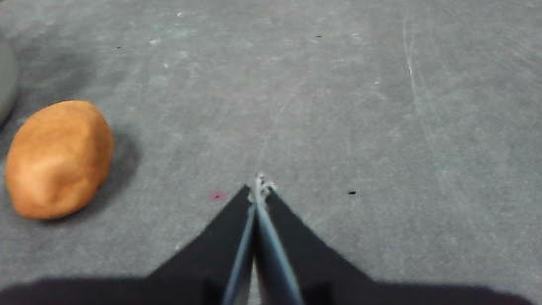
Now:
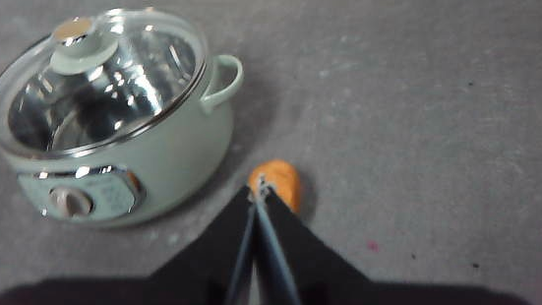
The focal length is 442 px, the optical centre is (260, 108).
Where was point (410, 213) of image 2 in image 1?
[264, 153]
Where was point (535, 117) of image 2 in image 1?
[388, 54]
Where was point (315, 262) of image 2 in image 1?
on the gripper
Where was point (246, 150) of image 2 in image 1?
hidden
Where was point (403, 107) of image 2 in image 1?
[249, 60]
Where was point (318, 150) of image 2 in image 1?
[143, 108]
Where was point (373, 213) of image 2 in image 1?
[216, 161]
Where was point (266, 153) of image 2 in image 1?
hidden
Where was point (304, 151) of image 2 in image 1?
[124, 111]
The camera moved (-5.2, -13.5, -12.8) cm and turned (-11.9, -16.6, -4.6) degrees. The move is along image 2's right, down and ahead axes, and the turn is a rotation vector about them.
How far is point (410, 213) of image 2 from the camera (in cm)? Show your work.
In image 1: (264, 153)
Lens distortion: small
Without the rotation = (264, 153) rotated by (11.9, 16.6, 4.6) degrees = (396, 66)
Shift in y = 66 - 213 = -147 px
Pixels from centre = 66 - 108 = -42 px
Depth = (focal length * move down - pixels from centre * move ahead) / shift = (442 * (-13.5) - (-42) * (-12.8)) / (-147) = (-5967 - 537.6) / (-147) = -6504.6 / (-147) = 44.2 cm
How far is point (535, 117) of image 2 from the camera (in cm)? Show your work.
In image 1: (388, 54)
Lens distortion: small
Without the rotation = (388, 54) rotated by (11.9, 16.6, 4.6) degrees = (565, -41)
Shift in y = -41 - 117 = -158 px
Pixels from centre = -41 - 108 = -149 px
Depth = (focal length * move down - pixels from centre * move ahead) / shift = (442 * (-13.5) - (-149) * (-12.8)) / (-158) = (-5967 - 1907.2) / (-158) = -7874.2 / (-158) = 49.8 cm
